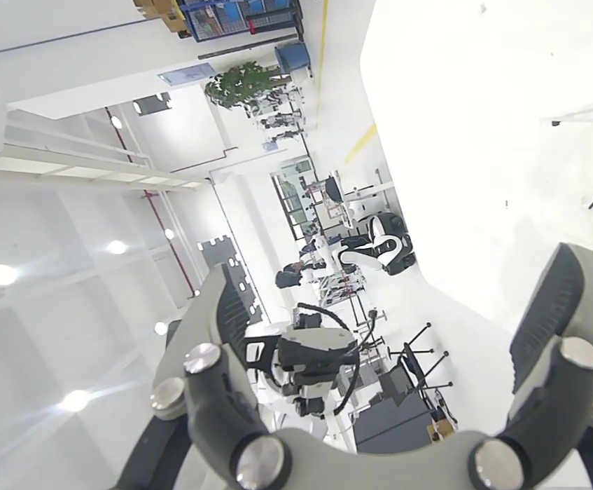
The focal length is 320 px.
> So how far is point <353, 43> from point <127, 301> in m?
5.55
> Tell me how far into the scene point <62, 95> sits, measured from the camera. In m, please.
4.98
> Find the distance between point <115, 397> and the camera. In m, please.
5.34
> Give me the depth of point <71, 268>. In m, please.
5.91
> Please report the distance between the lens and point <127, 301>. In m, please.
6.35
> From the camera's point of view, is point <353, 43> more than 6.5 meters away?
No
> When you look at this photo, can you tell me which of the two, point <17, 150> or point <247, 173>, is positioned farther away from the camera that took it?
point <247, 173>
